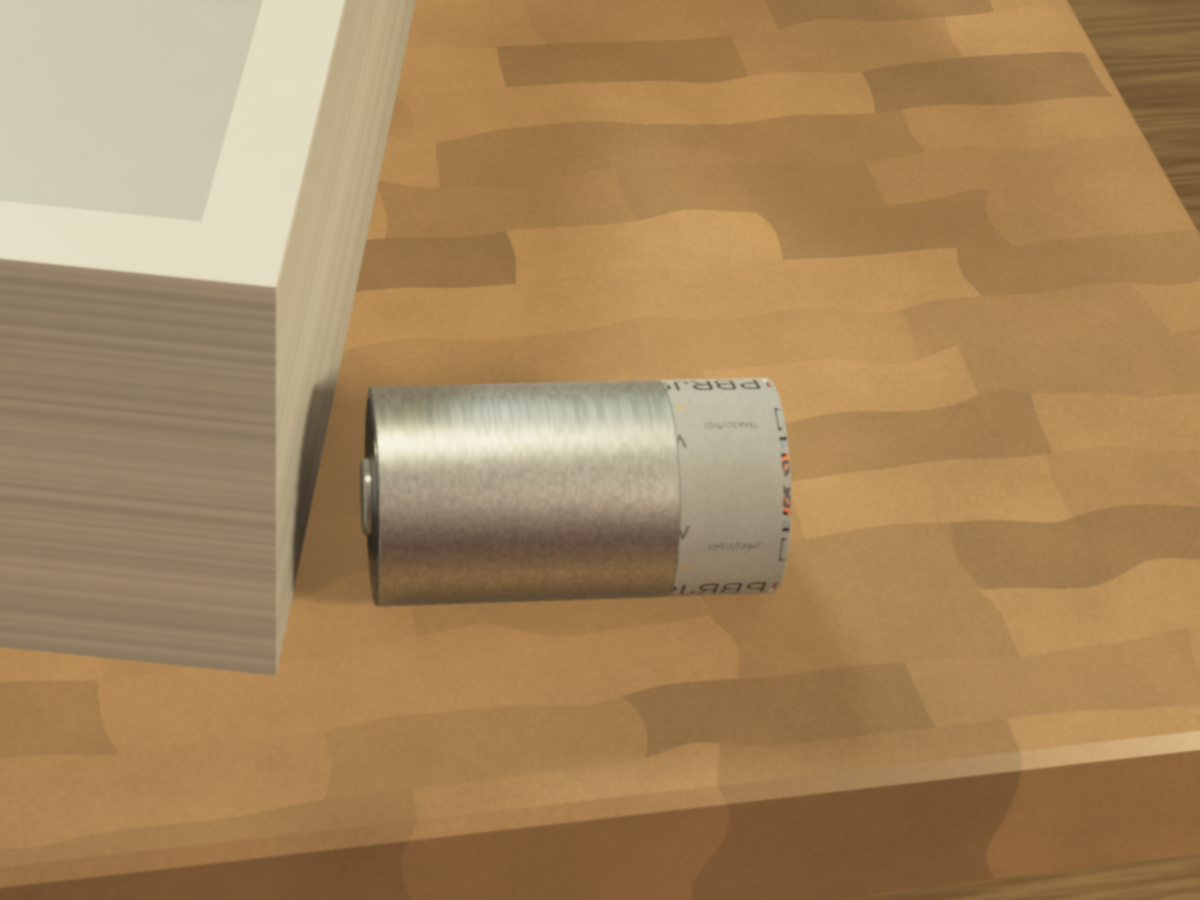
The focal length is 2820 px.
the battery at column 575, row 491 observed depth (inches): 16.1
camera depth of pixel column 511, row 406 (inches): 16.3
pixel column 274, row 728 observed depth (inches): 16.1
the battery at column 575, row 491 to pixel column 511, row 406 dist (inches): 0.6
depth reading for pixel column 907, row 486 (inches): 18.0
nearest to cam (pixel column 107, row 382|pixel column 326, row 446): pixel column 107, row 382
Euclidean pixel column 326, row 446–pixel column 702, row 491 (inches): 2.8
